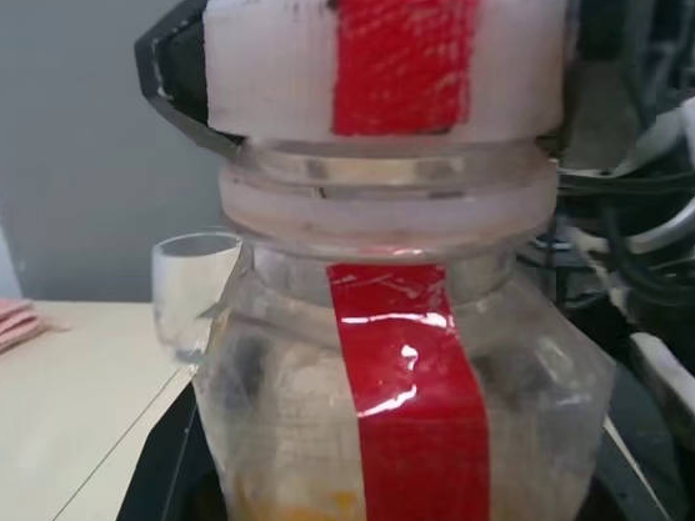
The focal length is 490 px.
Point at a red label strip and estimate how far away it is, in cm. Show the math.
Pixel: (406, 38)
Edge pixels: (338, 59), (471, 63)
Apparent size = sqrt((471 - 338)^2 + (63 - 59)^2) = 133 px
Physical size ≈ 1.5 cm
Depth = focal length * physical size / apparent size = 490 * 1.5 / 133 = 5.5 cm
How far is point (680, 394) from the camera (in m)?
0.689
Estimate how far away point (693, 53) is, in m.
0.108
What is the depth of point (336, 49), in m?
0.056
